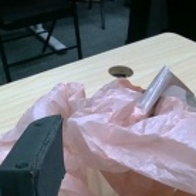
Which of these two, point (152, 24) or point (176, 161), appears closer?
point (176, 161)

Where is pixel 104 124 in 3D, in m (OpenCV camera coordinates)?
(0.003, 0.013, 0.150)

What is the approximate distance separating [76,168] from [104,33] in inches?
84.85

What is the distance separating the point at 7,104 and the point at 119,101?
378 mm

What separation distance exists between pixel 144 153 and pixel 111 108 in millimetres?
36

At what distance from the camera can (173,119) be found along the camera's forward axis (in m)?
0.14

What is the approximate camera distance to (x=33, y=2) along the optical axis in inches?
61.99

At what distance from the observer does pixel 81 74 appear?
23.81 inches

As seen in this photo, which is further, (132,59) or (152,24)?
(152,24)

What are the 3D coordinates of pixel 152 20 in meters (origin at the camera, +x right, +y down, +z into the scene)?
(0.311, -0.433, 1.772)

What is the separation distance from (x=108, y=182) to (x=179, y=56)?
515 millimetres

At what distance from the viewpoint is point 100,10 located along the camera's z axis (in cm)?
247.8

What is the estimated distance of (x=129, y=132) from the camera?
144 mm

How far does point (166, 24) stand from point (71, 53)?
618mm

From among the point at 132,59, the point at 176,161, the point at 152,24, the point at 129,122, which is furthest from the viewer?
the point at 152,24

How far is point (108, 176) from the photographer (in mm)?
224

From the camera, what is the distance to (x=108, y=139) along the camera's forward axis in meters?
0.15

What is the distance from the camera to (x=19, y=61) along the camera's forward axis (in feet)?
6.06

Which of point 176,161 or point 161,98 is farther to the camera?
point 161,98

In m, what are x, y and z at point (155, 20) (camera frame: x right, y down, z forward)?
(0.327, -0.434, 1.776)

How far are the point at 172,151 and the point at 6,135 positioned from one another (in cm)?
15.8

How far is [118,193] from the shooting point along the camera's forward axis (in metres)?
0.24

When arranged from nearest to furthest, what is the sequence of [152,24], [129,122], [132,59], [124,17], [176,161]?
1. [176,161]
2. [129,122]
3. [132,59]
4. [152,24]
5. [124,17]
